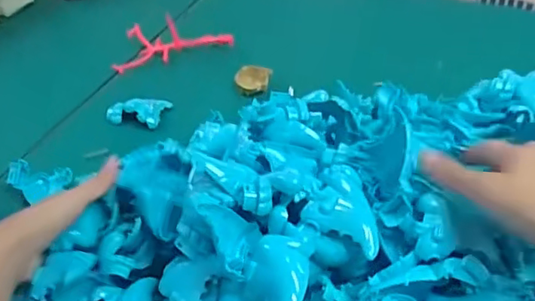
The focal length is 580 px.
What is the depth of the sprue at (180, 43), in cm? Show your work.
Edge pixels: (111, 66), (232, 35)
Actual size ≈ 17.8 cm
Size in the image = √((232 − 111)² + (66 − 35)²) = 125 px
Distance from the camera = focal length × actual size / size in the image = 580 × 17.8 / 125 = 82.6 cm
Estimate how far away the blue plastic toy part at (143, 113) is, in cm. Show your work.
Edge pixels: (105, 116), (173, 105)
Actual size ≈ 8.3 cm
Size in the image = √((173 − 105)² + (116 − 105)²) = 69 px
Distance from the camera = focal length × actual size / size in the image = 580 × 8.3 / 69 = 69.8 cm
